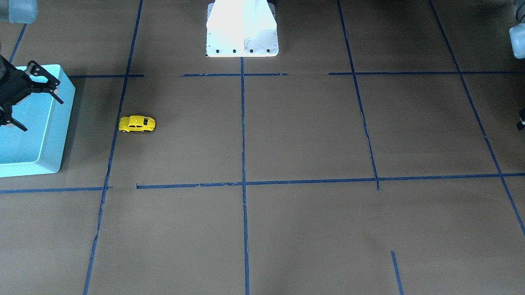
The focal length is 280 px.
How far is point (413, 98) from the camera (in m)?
0.987
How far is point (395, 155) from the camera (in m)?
0.891
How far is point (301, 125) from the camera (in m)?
0.922
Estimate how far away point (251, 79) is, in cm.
98.6
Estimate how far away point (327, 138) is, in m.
0.907
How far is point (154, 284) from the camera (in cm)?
71.8
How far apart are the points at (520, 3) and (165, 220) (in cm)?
101.3
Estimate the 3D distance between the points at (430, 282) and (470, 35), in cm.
96.8
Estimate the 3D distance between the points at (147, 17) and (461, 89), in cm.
118.0
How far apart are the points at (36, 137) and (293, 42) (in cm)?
90.1
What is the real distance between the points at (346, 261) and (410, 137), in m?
0.456
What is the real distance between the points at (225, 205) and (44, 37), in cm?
90.9
